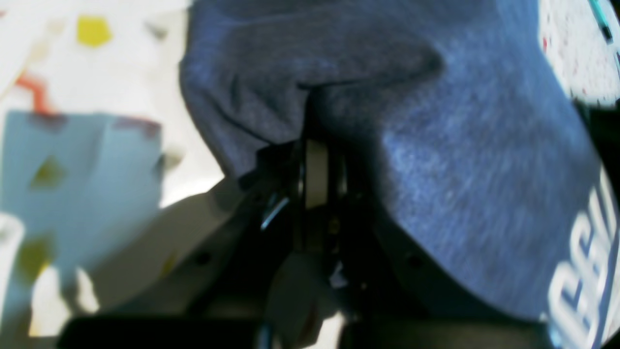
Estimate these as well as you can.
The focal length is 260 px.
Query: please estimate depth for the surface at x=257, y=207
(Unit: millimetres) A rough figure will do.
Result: 83 millimeters
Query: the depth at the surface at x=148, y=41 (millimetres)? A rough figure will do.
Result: 92 millimeters
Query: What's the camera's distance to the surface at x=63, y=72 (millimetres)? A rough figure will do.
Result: 80 millimeters
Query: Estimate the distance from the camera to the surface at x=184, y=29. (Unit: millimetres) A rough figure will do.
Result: 99 millimeters
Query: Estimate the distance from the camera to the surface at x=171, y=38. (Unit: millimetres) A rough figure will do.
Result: 96 millimeters
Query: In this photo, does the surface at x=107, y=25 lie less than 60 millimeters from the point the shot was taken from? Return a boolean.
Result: false
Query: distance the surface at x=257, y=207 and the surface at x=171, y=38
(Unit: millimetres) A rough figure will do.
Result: 71 millimeters
